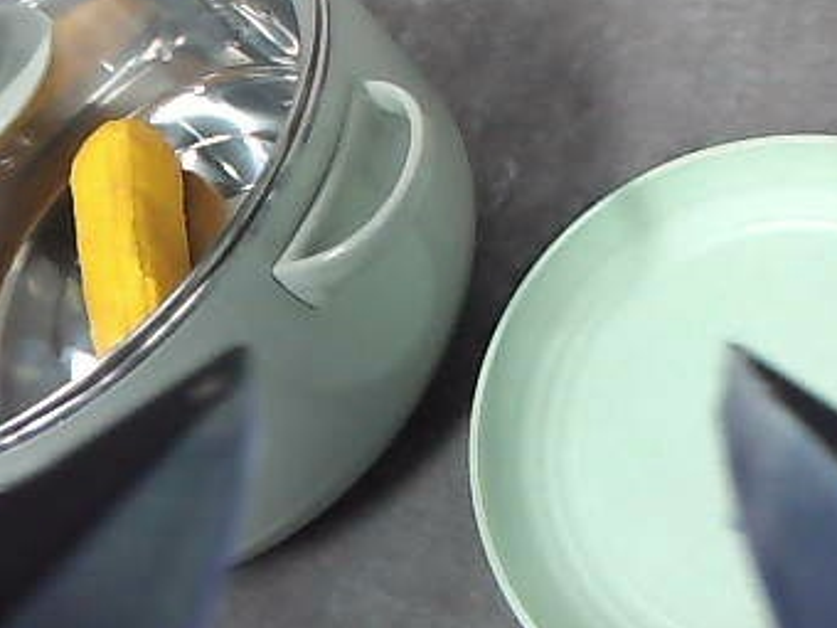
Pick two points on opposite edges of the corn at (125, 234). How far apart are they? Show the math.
Physical size ~ 4.2 cm
Edge pixels: (75, 240), (187, 228)
Apparent size = sqrt((187 - 75)**2 + (240 - 228)**2) = 113 px
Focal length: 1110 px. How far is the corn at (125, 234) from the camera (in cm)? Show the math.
Depth = focal length * physical size / apparent size = 1110 * 4.2 / 113 = 41.3 cm
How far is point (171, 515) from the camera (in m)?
0.103
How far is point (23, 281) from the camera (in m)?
0.484
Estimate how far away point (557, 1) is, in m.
0.524
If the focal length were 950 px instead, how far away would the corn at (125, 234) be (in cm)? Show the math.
Depth = focal length * physical size / apparent size = 950 * 4.2 / 113 = 35.3 cm
